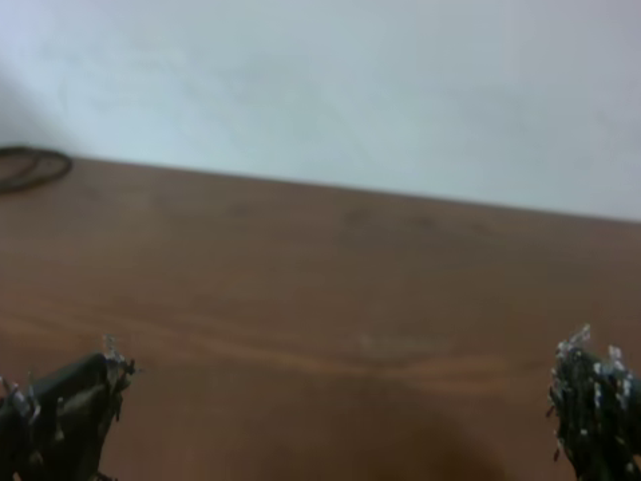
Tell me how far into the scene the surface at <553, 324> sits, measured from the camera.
0.394m
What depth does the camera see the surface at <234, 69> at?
0.560m
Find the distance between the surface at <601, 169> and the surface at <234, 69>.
0.506m
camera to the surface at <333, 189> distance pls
0.613m
